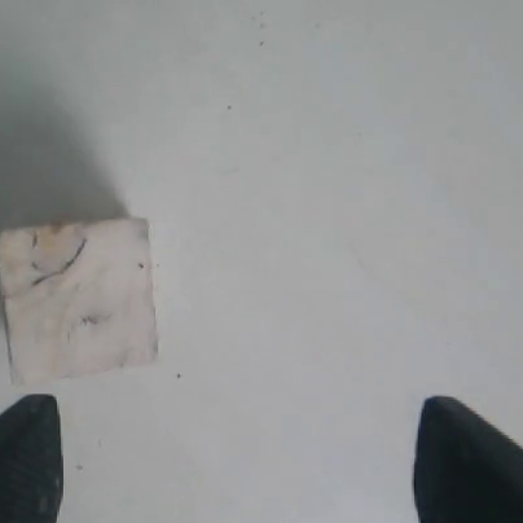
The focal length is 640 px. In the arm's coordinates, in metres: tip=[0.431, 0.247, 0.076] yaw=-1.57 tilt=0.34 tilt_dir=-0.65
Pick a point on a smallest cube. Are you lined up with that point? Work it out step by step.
Smallest cube: pixel (75, 299)
Where the gripper would land: (171, 333)
Gap right in the image ≈ -0.031 m
Gap up in the image ≈ 0.017 m
Image right, in the arm's axes = (cos(yaw), sin(yaw)) = (cos(-1.57), sin(-1.57)) = (0.001, -1.000)
Image up, in the arm's axes = (-sin(yaw), cos(yaw)) = (1.000, 0.001)
Move = gap right × image right + gap up × image up = -0.031 × (0.001, -1.000) + 0.017 × (1.000, 0.001) = (0.017, 0.031) m
Target = tip + move = (0.431, 0.247) + (0.017, 0.031) = (0.448, 0.278) m
Length of the move = √(0.017² + 0.031²) = 0.035 m
Lined up (within 0.02 m)? 0.035 ≥ 0.02, so no
